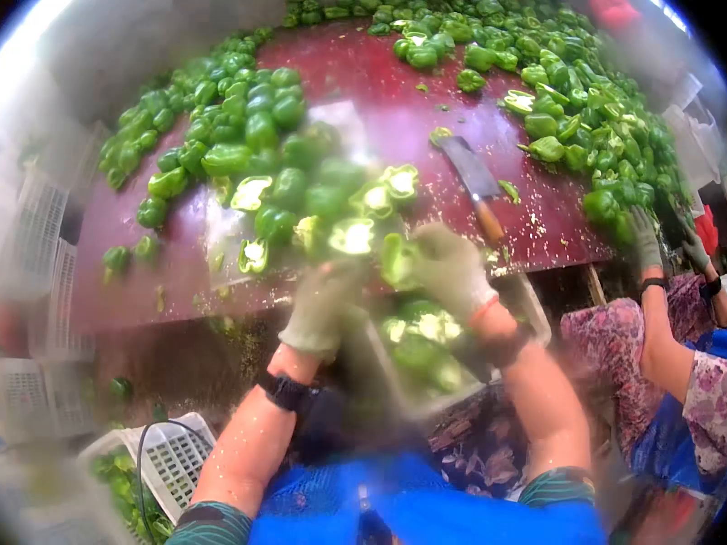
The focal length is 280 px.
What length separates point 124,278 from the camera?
0.515 meters

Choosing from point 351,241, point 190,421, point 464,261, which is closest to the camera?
point 464,261

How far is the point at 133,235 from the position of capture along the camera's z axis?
0.565m

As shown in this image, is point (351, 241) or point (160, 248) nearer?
point (351, 241)

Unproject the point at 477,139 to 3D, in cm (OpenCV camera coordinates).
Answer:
(27.1, -31.8, 57.3)

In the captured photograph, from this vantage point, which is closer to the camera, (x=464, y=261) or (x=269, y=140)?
(x=464, y=261)

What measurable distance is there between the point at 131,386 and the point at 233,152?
89.7 centimetres

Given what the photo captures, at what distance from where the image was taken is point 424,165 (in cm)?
56.2

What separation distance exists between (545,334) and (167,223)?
90.9 cm

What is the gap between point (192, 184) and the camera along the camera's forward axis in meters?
0.577

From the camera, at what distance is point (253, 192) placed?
20.17 inches

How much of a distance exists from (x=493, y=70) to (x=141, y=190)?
114.8 centimetres

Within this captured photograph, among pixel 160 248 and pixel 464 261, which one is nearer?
pixel 464 261

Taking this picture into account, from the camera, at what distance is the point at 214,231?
546 mm

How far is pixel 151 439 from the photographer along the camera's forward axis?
1.206 feet

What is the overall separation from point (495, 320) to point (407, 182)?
0.333 meters

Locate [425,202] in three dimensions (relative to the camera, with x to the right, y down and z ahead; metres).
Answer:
(0.118, -0.134, 0.518)

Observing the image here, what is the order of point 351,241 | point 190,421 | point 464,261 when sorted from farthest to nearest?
point 190,421
point 351,241
point 464,261

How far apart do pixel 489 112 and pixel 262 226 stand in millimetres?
633

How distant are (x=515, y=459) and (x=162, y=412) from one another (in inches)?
40.96

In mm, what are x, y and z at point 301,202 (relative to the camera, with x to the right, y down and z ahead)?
(-116, -134, 508)

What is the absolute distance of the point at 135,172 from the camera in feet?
2.023

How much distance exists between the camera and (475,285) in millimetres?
281
